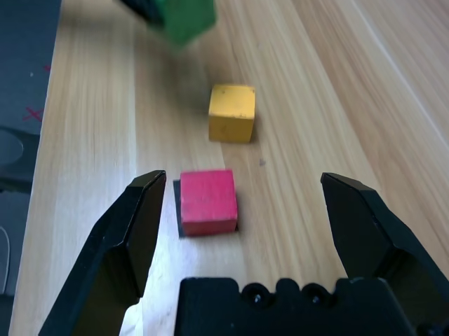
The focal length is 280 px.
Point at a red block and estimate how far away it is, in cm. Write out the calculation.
Location: (208, 192)
Opposite edges: (207, 170), (209, 234)
Apparent size = √((209 - 207)² + (234 - 170)²) = 64 px
Real size ≈ 5.0 cm
Distance from the camera = focal length · real size / apparent size = 280 · 5.0 / 64 = 21.9 cm
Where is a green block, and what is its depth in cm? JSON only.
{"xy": [187, 17], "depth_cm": 18.7}
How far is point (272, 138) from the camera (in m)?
0.268
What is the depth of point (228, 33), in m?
0.340
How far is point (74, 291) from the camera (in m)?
0.066
